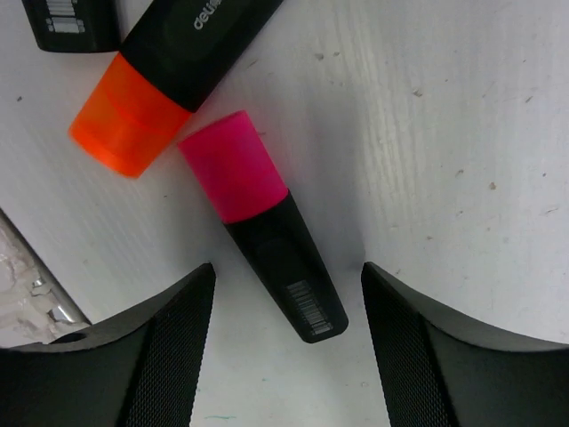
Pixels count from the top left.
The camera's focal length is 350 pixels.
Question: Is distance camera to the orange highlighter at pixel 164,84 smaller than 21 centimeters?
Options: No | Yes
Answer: Yes

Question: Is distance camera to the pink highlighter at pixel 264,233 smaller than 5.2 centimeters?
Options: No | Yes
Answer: No

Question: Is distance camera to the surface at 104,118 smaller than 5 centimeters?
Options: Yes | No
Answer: No

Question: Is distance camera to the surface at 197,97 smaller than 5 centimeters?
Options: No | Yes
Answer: No

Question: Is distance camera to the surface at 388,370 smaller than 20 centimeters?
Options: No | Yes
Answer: Yes

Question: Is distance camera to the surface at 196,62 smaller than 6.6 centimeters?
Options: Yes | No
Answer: No

